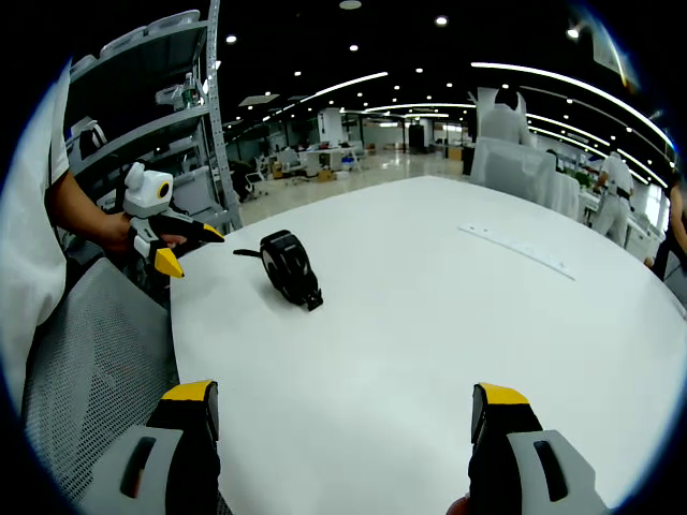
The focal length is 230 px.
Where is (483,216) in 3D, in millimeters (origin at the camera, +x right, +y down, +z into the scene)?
(353, -144, 497)

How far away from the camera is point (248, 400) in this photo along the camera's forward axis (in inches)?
7.03

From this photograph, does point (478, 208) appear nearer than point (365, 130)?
Yes

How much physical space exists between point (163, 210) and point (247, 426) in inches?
12.88

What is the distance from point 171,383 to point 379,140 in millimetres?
6398

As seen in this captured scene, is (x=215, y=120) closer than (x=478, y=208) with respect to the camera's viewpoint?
No

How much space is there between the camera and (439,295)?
27.8cm

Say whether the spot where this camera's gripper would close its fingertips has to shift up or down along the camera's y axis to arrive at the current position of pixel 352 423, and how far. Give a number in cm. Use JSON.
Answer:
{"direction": "down", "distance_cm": 6.1}

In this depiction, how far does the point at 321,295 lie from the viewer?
31.4 cm

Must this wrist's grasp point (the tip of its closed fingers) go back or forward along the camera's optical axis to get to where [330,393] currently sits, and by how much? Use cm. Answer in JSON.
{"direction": "forward", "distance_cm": 5.7}

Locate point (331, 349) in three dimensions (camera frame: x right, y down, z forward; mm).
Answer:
(-16, 81, 230)

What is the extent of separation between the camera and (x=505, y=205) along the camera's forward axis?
0.569 m

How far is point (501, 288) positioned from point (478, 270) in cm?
5.2

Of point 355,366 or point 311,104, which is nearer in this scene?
point 355,366

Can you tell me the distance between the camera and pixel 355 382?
190 mm

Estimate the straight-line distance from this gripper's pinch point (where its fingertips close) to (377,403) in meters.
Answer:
0.070

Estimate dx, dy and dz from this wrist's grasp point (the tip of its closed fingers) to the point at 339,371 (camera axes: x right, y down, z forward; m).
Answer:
(-0.010, 0.034, 0.078)

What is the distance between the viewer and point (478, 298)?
10.16 inches

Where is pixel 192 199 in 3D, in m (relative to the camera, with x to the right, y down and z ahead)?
(-0.894, -0.426, 1.057)

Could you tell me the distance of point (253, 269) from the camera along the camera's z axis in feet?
1.332

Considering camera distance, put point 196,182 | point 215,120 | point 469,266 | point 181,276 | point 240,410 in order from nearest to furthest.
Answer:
point 240,410
point 181,276
point 469,266
point 215,120
point 196,182

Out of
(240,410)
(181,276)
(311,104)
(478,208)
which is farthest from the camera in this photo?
(311,104)

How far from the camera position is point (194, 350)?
0.794 feet

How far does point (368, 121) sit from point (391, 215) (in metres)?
6.174

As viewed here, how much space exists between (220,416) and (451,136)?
6.631m

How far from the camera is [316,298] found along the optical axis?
30.0 centimetres

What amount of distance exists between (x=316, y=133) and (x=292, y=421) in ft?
21.923
